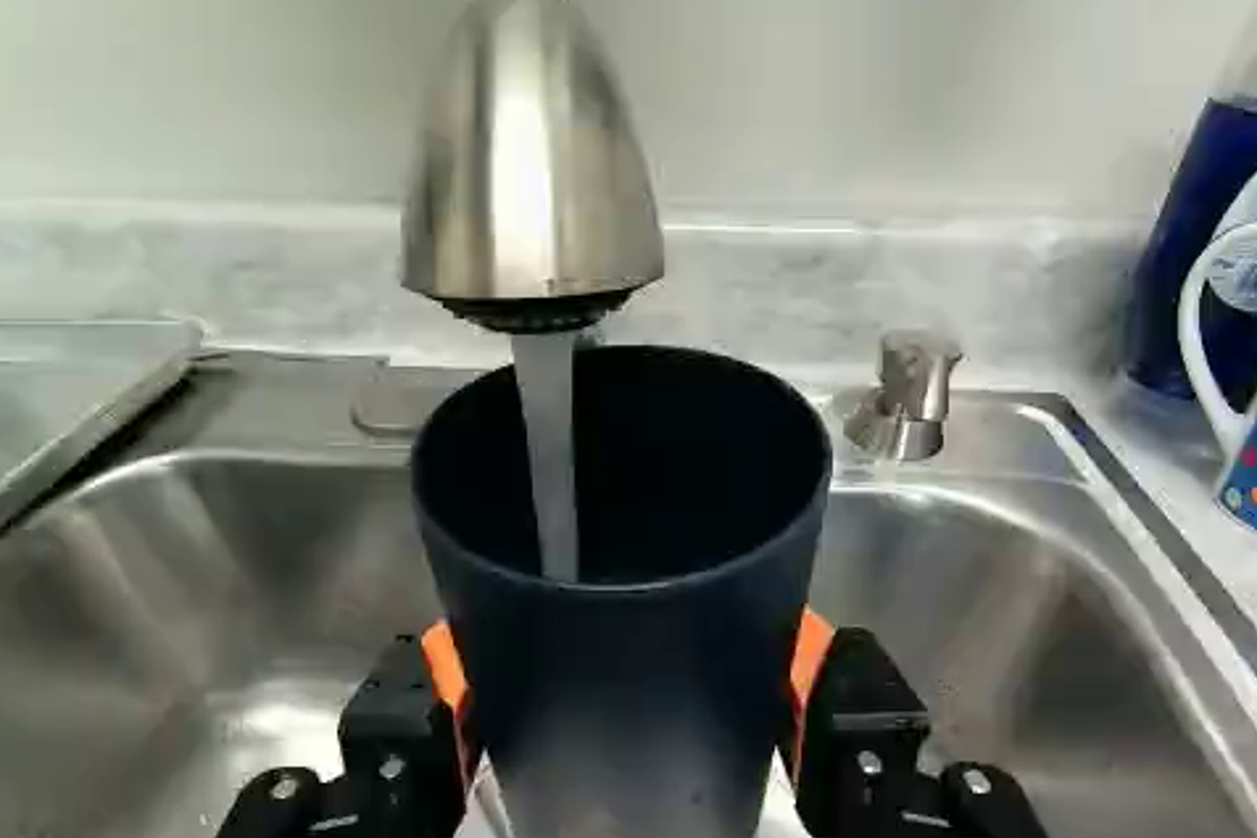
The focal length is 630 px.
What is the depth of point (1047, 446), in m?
0.35
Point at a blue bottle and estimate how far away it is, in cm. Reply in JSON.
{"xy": [1195, 225], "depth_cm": 29.7}
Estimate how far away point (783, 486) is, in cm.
14.1
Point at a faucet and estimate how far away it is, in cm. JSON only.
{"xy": [533, 164], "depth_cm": 11.0}
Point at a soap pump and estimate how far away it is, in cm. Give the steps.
Position in the image: (910, 391)
Edges: (888, 460), (914, 331)
Size in pixels = √((914 - 888)² + (460 - 331)²) = 132 px
True size ≈ 6.9 cm
Depth = focal length × true size / size in pixels = 630 × 6.9 / 132 = 32.9 cm
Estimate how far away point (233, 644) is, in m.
0.41
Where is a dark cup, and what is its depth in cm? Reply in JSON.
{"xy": [625, 731], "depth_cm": 11.0}
